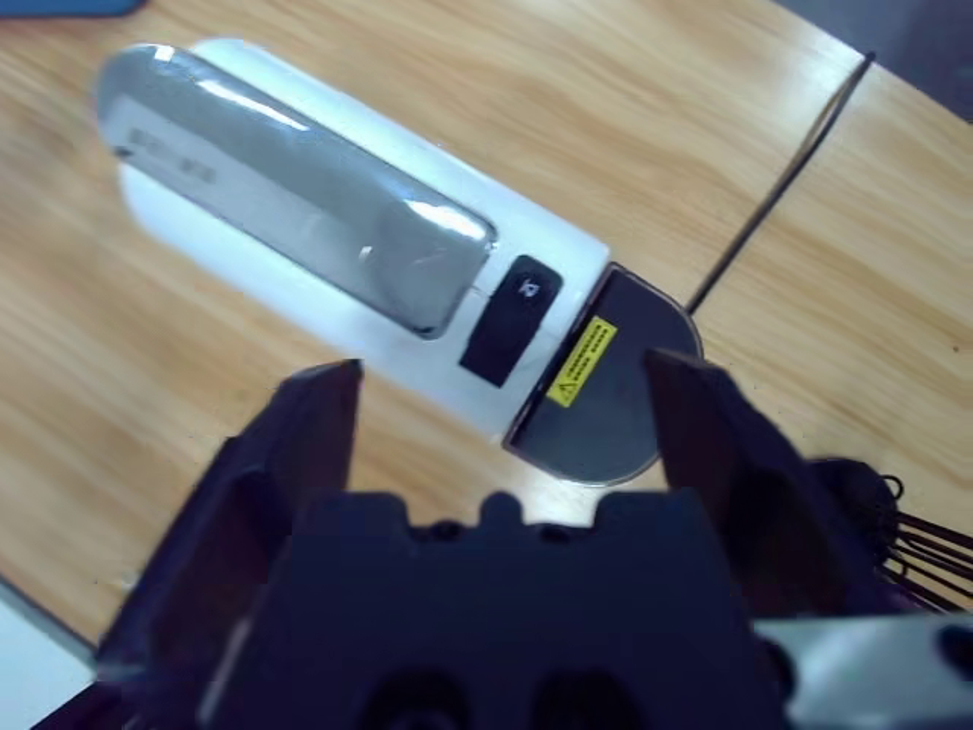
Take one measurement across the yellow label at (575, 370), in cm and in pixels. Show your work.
Actual size ≈ 4.5 cm
Edges: (556, 402), (606, 322)
Apparent size = √((606 - 556)² + (402 - 322)²) = 94 px
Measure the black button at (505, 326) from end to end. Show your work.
Actual size ≈ 4.7 cm
Edges: (478, 374), (542, 265)
Apparent size = √((542 - 478)² + (374 - 265)²) = 126 px
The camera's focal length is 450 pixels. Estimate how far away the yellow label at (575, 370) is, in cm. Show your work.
Distance from the camera = focal length · actual size / apparent size = 450 · 4.5 / 94 = 21.5 cm
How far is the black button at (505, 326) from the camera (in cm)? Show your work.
Distance from the camera = focal length · actual size / apparent size = 450 · 4.7 / 126 = 16.8 cm
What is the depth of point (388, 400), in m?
0.39
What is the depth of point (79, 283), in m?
0.40
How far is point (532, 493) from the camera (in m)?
0.39
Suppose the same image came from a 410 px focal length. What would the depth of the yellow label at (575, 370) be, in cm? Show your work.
Distance from the camera = focal length · actual size / apparent size = 410 · 4.5 / 94 = 19.6 cm
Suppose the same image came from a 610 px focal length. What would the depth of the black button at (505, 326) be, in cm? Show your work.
Distance from the camera = focal length · actual size / apparent size = 610 · 4.7 / 126 = 22.8 cm
